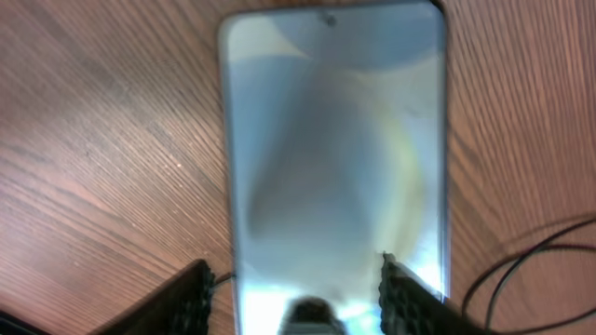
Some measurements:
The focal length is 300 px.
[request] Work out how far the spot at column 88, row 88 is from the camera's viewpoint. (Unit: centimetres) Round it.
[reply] That's 20 cm.
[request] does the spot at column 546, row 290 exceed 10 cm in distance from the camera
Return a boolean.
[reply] true
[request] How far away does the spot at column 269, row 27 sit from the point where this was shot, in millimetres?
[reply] It's roughly 188 mm from the lens.
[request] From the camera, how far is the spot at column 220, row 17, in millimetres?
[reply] The spot at column 220, row 17 sits about 184 mm away.
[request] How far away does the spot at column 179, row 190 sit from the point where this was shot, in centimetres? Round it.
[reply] 25 cm.
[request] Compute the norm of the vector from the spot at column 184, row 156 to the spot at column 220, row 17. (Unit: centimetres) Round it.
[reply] Looks like 11 cm.
